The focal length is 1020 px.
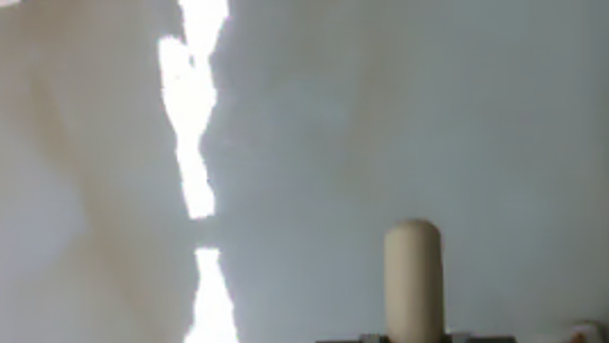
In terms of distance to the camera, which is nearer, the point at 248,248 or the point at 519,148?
the point at 519,148

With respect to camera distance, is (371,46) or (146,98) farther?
(146,98)

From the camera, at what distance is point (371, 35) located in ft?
1.133

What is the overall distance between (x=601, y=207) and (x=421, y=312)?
0.169 meters

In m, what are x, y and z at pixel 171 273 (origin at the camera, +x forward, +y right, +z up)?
(0.377, -0.046, -0.036)

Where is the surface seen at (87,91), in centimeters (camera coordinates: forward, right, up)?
(39.1, -7.9, 3.0)

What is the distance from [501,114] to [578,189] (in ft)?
0.113

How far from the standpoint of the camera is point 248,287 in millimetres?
365

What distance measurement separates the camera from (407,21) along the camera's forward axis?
340mm

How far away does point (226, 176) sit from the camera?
36.8 centimetres

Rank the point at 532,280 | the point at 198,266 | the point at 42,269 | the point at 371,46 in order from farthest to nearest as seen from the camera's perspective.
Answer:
1. the point at 42,269
2. the point at 198,266
3. the point at 371,46
4. the point at 532,280

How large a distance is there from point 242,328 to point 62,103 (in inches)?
4.28

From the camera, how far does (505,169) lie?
327mm

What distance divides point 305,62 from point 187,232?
0.243 ft

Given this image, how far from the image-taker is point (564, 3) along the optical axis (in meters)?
0.318

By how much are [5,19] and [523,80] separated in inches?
7.96

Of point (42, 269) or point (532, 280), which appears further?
point (42, 269)

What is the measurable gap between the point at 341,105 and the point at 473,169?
5.1 cm

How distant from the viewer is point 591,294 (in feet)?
1.038

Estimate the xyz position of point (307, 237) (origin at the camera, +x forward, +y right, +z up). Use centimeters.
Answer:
(35.6, 0.1, -2.2)

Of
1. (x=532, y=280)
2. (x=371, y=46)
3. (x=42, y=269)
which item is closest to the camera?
(x=532, y=280)

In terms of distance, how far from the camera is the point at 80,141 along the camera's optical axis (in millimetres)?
392

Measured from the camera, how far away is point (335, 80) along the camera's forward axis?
13.83 inches
